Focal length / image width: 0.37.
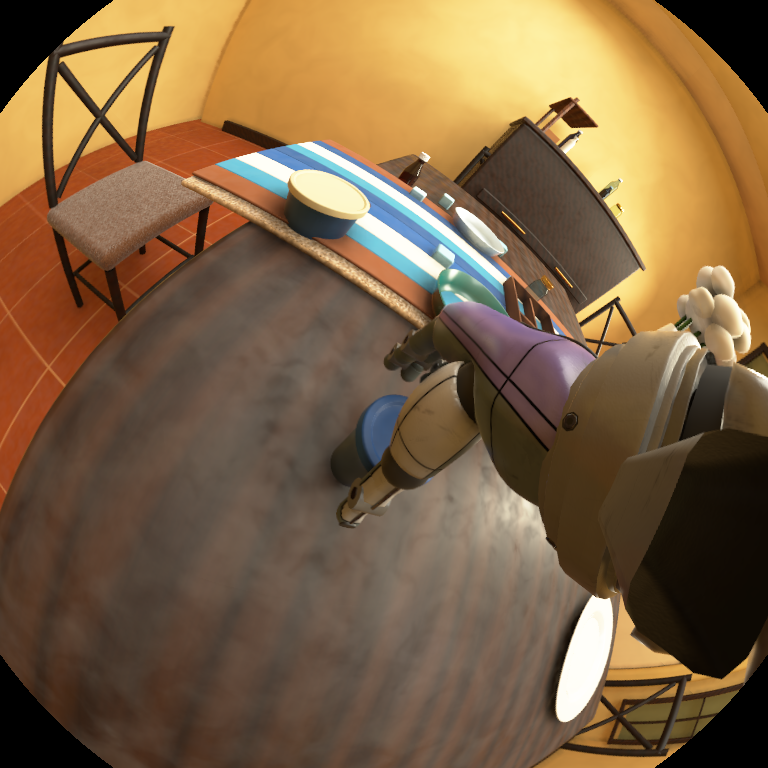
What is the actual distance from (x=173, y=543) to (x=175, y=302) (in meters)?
0.186

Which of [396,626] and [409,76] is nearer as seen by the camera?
[396,626]

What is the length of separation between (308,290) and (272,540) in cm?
22.9

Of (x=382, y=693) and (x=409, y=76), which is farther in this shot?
(x=409, y=76)

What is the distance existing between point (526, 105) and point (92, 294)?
2.853 meters

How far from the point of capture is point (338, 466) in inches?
7.39

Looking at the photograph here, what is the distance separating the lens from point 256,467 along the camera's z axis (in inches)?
6.89

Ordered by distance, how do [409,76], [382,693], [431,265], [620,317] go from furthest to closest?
[620,317]
[409,76]
[431,265]
[382,693]

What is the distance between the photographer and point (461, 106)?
4.346ft

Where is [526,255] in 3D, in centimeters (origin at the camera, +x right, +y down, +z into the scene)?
(58.6, -52.9, 98.0)

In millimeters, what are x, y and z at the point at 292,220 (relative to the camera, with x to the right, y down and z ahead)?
(-105, -187, 275)

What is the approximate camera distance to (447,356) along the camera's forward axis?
11.7 cm

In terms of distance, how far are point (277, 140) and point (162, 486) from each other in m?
2.929

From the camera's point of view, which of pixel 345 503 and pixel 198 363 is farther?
pixel 198 363

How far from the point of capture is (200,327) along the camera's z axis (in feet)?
0.632

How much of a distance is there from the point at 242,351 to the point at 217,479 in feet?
0.333

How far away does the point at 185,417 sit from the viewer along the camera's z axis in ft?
0.528

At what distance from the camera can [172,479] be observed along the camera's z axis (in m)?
0.139

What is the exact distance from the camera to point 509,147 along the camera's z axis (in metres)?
1.092

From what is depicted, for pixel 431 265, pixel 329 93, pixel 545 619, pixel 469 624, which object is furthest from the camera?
pixel 329 93

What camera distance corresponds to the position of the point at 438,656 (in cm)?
16.3

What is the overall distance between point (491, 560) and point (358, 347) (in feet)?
0.852

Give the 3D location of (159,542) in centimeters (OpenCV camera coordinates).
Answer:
(-13.9, 9.8, 11.6)
